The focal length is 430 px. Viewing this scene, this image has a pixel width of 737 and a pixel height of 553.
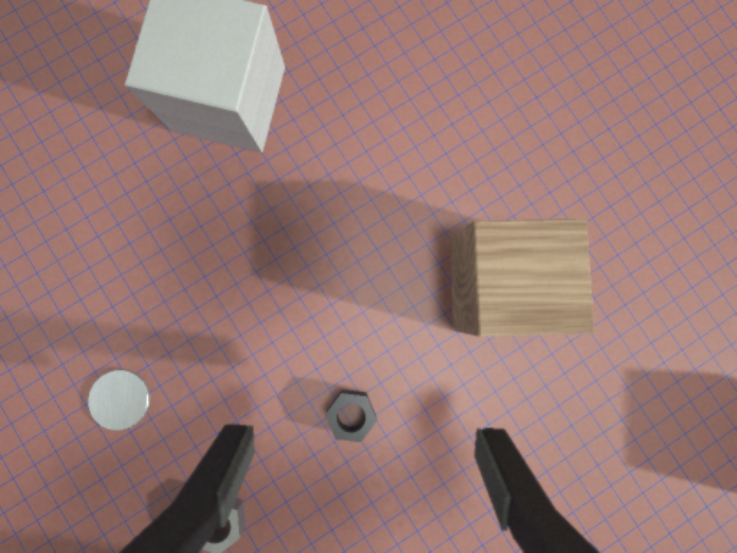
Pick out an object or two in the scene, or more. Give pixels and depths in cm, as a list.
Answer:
- block [209,69]: 13.3 cm
- cube [521,278]: 13.1 cm
- nut [231,536]: 14.8 cm
- coin [118,399]: 15.8 cm

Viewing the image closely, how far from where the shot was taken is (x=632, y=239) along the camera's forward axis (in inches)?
6.65

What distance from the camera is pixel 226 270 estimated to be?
164 mm

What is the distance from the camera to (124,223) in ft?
0.540

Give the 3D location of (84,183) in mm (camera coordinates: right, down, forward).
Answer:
(-109, -36, 166)

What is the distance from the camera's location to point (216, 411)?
160 mm

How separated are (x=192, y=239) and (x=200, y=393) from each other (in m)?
0.058

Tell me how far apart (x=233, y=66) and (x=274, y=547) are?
16.5 cm

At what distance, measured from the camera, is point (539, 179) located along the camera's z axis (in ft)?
0.557

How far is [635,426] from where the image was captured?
0.163m

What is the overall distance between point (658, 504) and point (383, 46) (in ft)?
0.673

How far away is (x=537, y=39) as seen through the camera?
0.572 ft

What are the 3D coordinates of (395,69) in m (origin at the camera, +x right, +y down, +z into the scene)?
(0.011, -0.082, 0.172)

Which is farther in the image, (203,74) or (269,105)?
(269,105)

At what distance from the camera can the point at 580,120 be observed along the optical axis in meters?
0.172

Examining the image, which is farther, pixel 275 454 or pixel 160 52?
pixel 275 454

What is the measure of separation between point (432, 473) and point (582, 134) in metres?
0.144
